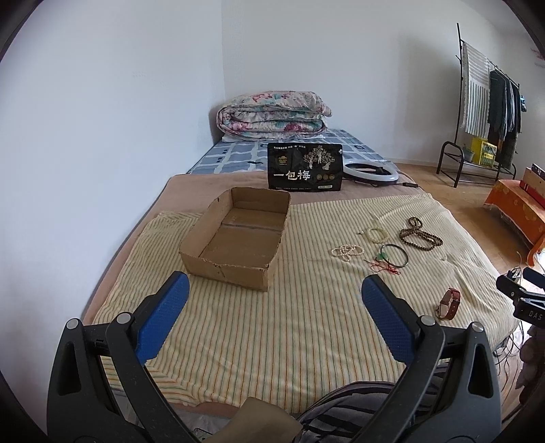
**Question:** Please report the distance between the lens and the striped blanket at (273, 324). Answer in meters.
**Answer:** Close to 0.292 meters.

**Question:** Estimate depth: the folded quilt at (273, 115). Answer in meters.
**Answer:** It's 1.245 meters away.

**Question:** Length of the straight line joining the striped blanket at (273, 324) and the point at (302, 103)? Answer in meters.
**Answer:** Best guess: 1.248 meters.

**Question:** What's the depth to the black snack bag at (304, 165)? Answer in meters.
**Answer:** Maybe 0.626 meters.

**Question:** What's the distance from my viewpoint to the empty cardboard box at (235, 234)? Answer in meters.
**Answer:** Maybe 0.470 meters.

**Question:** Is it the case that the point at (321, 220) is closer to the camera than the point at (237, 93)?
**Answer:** yes

